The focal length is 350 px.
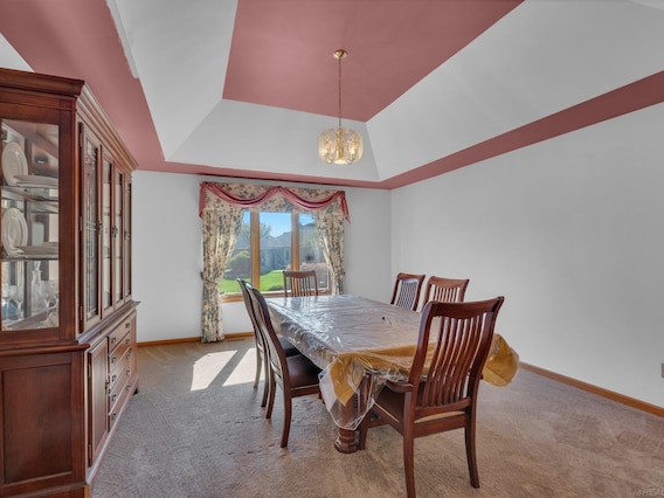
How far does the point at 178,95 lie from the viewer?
2.98 m

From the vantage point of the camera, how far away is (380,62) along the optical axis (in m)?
3.00

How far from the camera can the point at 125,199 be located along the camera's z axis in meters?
2.90

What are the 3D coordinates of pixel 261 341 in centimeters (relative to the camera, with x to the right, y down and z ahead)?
(-58, 76, 286)

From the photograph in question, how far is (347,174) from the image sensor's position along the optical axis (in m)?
5.10

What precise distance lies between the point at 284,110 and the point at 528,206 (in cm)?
292

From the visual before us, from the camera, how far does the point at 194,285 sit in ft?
16.0

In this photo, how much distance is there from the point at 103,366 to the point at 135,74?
71.8 inches

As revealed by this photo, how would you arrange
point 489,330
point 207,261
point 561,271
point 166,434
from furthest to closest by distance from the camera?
point 207,261 > point 561,271 > point 166,434 > point 489,330

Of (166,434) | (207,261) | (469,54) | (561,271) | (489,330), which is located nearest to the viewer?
(489,330)

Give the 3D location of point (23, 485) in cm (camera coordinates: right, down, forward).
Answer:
(-146, 112, 162)

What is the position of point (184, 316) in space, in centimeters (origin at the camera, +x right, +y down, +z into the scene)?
(-205, 93, 481)

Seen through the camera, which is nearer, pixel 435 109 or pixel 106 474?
pixel 106 474

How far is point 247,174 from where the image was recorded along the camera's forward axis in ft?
15.9

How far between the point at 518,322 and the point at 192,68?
407cm

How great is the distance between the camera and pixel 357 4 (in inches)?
87.8

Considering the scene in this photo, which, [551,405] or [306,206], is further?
[306,206]

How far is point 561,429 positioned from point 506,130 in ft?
8.33

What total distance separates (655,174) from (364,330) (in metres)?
2.67

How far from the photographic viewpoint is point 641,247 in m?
2.94

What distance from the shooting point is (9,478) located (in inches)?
63.1

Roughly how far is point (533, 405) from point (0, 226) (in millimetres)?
3757
